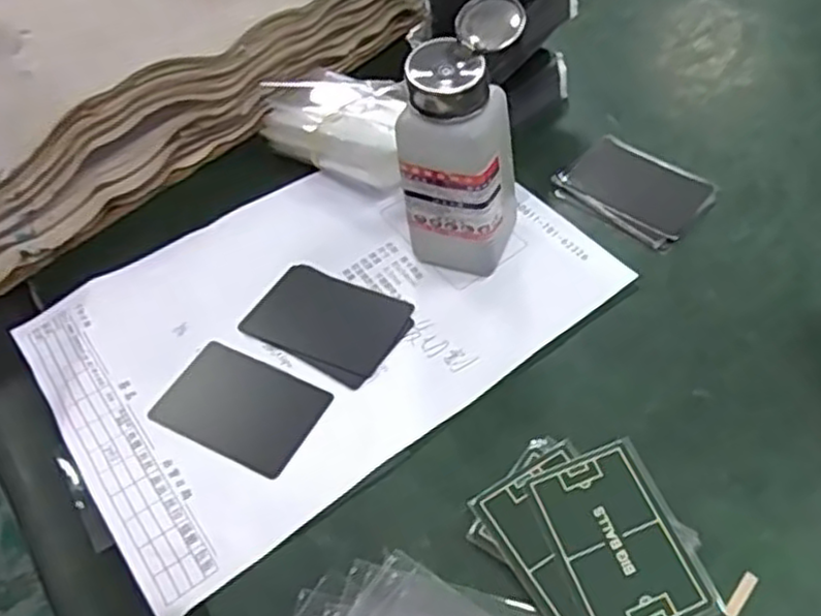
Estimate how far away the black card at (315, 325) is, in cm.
42.8
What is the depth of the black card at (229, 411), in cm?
39.3
